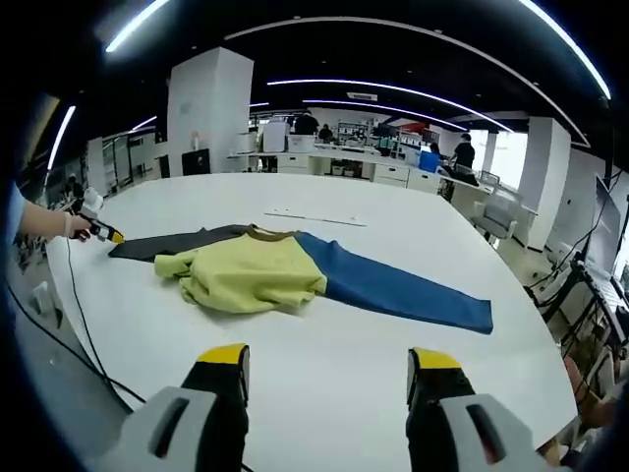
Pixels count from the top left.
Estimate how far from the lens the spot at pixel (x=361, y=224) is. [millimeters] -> About 558 millimeters from the camera.
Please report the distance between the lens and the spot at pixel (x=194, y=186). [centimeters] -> Around 89.7 centimeters.
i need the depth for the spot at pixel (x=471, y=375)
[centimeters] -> Around 18.7 centimeters.
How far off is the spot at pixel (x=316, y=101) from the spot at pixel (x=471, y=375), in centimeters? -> Close to 688.1 centimeters.
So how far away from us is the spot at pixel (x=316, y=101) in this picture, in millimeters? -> The camera is 5100 millimeters from the spot at pixel (x=316, y=101).
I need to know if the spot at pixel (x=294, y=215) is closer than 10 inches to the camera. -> No.
